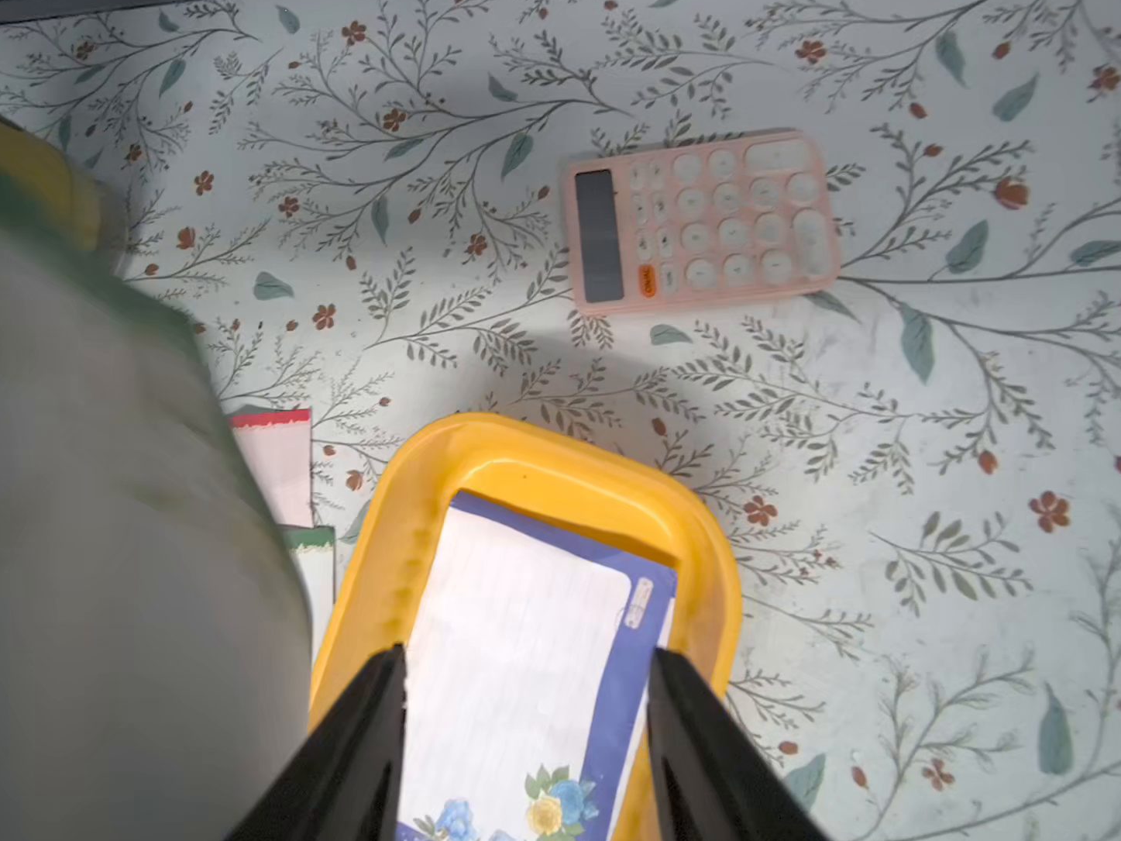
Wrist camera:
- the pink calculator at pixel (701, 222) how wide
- About 8.6 centimetres
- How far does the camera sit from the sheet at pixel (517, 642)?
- About 26.8 centimetres
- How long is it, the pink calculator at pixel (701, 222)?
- About 14.2 centimetres
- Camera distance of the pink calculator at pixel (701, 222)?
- About 28.6 centimetres
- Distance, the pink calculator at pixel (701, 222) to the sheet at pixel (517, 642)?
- About 23.0 centimetres
